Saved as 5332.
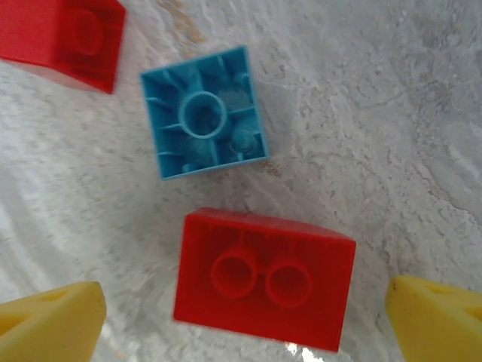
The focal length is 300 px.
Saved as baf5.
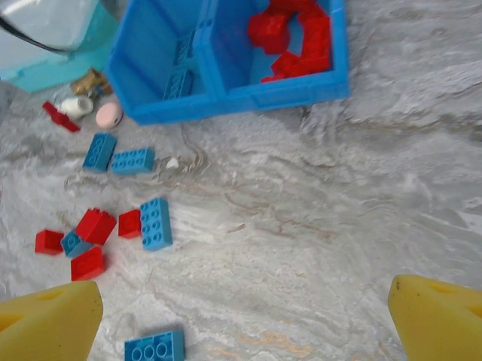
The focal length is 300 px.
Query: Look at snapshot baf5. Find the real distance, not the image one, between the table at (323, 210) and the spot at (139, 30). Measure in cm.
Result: 37.5 cm
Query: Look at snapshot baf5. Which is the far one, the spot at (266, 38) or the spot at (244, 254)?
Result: the spot at (266, 38)
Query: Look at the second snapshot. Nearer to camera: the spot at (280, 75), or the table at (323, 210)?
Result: the table at (323, 210)
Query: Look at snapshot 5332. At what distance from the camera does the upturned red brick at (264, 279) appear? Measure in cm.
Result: 8.6 cm
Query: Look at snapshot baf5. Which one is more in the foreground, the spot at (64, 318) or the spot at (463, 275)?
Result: the spot at (64, 318)
